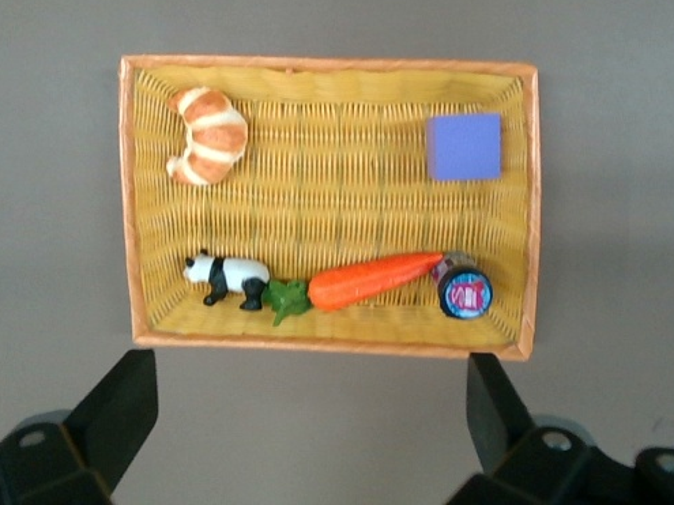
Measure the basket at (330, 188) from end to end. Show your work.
True span ≈ 39.7 cm
Edge pixels: (123, 203), (538, 210)
Apparent span = √((538 − 123)² + (210 − 203)²) = 415 px
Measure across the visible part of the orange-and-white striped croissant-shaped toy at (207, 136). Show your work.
True span ≈ 9.4 cm
Edge pixels: (206, 184), (208, 89)
Apparent span = √((208 − 206)² + (184 − 89)²) = 95 px
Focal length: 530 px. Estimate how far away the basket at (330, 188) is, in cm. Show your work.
Depth = focal length × true span / apparent span = 530 × 39.7 / 415 = 50.7 cm
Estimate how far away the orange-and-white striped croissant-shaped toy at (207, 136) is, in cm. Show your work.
Depth = focal length × true span / apparent span = 530 × 9.4 / 95 = 52.4 cm
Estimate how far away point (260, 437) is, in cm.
59.0
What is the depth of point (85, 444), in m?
0.11
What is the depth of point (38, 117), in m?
0.57
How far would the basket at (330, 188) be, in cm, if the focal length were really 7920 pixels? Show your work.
Depth = focal length × true span / apparent span = 7920 × 39.7 / 415 = 757.6 cm
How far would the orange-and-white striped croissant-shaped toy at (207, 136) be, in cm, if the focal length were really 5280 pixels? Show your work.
Depth = focal length × true span / apparent span = 5280 × 9.4 / 95 = 522.4 cm
